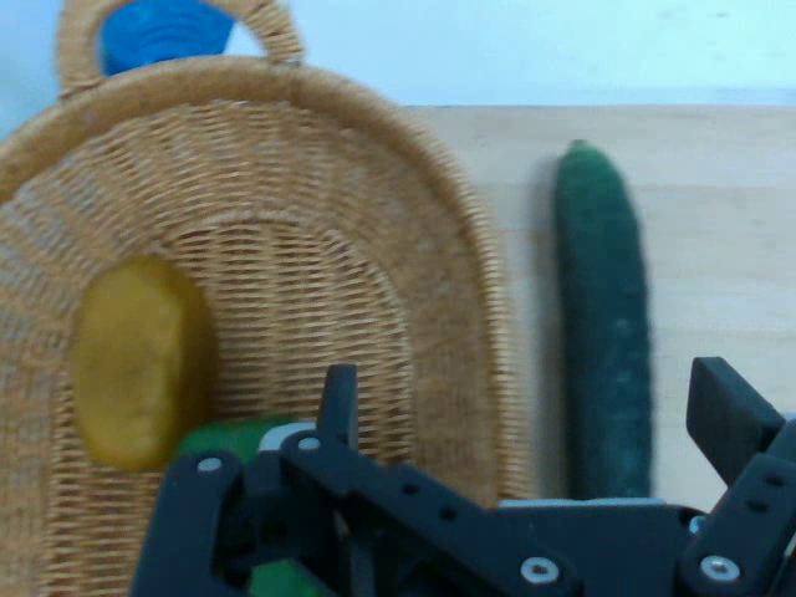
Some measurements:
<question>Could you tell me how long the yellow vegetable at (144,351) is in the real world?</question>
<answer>about 88 millimetres</answer>
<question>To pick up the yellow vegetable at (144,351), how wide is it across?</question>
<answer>about 61 millimetres</answer>
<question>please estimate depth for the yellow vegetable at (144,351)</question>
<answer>about 306 millimetres</answer>
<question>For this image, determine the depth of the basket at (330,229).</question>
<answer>about 369 millimetres</answer>
